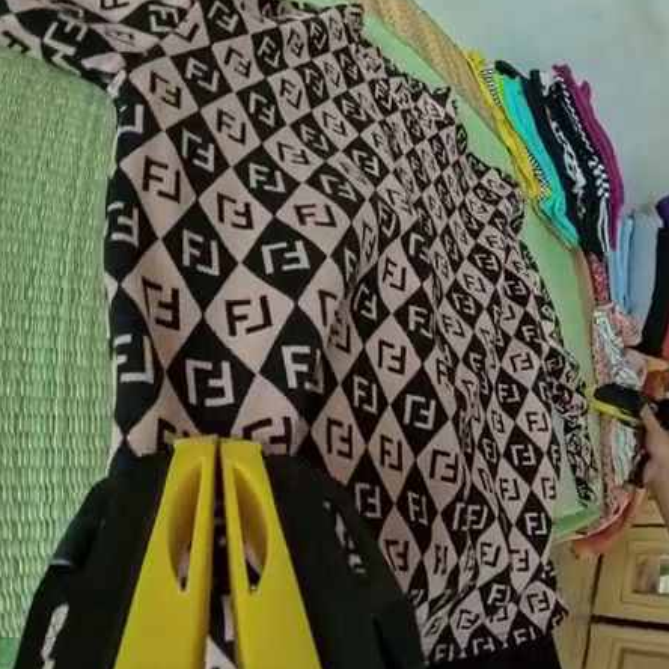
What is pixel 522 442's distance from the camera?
375 millimetres

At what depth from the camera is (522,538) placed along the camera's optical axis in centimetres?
33.1

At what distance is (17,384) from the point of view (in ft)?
0.459

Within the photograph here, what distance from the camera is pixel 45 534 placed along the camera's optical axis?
128 mm

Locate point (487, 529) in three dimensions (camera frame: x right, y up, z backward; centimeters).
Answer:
(12.9, -14.4, -30.9)

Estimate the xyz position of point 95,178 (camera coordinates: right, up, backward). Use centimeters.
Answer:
(-11.5, 8.8, -19.5)

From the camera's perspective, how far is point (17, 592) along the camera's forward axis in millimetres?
110

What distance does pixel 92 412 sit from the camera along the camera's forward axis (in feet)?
0.524

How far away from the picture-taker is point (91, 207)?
7.43 inches

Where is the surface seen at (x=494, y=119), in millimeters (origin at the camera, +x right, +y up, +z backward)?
(354, 466, -866)

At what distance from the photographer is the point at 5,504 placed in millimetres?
121

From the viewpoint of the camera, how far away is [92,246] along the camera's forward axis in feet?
0.600
